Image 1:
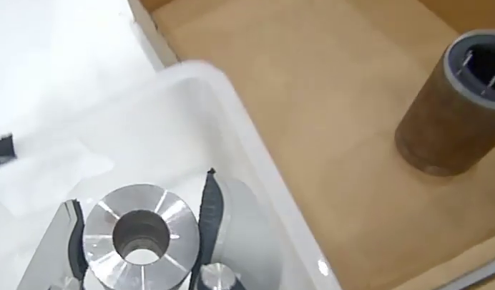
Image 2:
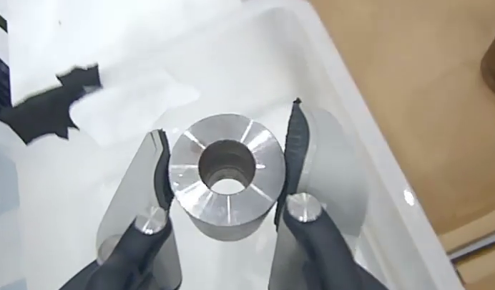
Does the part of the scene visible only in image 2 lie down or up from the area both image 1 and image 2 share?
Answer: Down.
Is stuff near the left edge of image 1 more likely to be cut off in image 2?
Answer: No.
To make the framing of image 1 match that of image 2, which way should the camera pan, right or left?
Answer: Left.
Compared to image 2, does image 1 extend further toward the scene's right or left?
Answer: Right.
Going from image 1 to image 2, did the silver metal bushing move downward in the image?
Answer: No.
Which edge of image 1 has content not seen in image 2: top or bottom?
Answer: Top.
